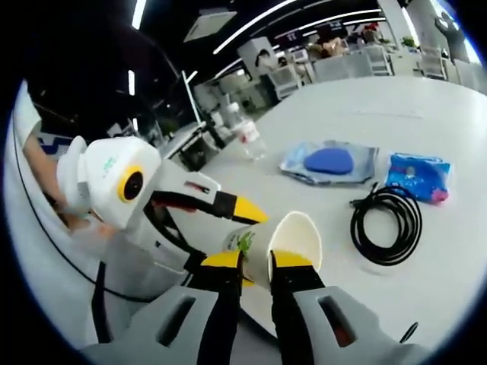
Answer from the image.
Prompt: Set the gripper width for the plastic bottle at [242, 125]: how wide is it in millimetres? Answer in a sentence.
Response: It's about 58 mm across.

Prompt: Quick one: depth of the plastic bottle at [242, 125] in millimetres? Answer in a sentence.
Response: Its depth is about 407 mm.

